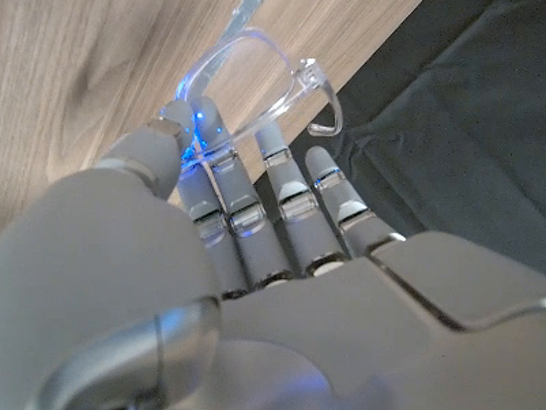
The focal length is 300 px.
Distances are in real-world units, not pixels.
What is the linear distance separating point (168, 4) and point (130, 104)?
85mm

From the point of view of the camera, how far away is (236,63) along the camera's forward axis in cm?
30.5

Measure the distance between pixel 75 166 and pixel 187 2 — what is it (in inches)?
6.82

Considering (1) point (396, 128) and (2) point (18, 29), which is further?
(1) point (396, 128)

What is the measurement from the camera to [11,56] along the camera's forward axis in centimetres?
17.4

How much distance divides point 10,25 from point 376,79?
422mm

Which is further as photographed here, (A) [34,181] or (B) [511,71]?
(B) [511,71]

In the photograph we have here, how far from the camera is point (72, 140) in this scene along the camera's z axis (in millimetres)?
251

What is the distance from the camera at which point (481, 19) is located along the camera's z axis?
39.8cm

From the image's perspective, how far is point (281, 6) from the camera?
28.7 centimetres

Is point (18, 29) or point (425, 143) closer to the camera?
point (18, 29)

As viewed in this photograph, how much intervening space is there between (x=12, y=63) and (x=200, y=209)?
0.557 ft

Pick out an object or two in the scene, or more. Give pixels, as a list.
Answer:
- clear glasses [262, 75]

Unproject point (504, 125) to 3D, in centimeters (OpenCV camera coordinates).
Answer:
(26.1, -8.3, 38.8)

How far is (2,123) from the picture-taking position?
200mm

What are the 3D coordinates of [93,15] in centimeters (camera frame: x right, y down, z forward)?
(-11.9, -11.5, 18.8)

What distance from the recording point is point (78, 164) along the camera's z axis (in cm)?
27.4

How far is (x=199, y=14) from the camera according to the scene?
0.238 meters
